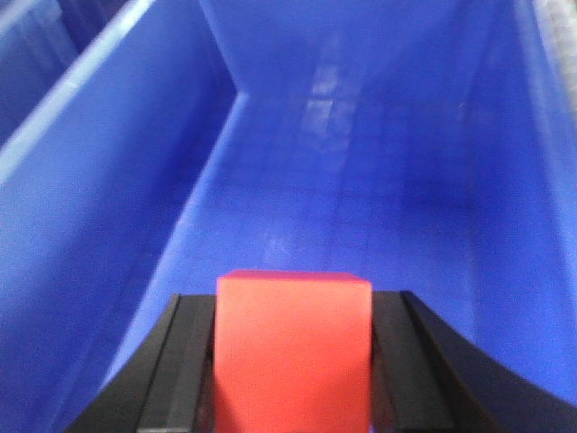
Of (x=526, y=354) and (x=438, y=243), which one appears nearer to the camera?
(x=526, y=354)

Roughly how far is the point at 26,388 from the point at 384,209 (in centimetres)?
33.3

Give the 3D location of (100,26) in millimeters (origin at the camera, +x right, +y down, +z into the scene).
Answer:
(-234, -218, 563)

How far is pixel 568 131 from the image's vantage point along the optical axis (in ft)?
0.879

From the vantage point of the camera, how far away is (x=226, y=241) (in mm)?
439

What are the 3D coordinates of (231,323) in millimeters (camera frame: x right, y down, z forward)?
(-12, 27, 97)

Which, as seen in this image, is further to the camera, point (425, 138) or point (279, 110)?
point (279, 110)

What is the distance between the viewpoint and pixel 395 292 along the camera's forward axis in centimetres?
10.9

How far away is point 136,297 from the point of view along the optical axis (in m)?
0.405

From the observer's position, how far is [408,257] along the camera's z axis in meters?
0.409

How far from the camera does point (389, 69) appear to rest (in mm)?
517

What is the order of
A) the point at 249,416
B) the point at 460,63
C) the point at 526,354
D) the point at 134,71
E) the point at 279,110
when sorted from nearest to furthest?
the point at 249,416, the point at 526,354, the point at 134,71, the point at 460,63, the point at 279,110

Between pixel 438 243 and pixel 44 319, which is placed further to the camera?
pixel 438 243

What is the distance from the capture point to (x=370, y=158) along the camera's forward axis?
1.621ft

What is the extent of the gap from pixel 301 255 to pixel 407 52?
0.847 ft

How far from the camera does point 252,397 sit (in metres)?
0.096

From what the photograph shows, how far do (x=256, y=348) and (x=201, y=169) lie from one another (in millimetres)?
424

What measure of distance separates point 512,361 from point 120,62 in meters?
0.372

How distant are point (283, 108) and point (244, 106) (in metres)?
0.051

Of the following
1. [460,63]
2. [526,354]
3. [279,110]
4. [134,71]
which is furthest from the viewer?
[279,110]

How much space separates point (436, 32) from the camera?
1.554ft

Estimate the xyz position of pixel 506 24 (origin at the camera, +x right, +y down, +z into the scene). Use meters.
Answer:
(0.191, -0.154, 0.393)
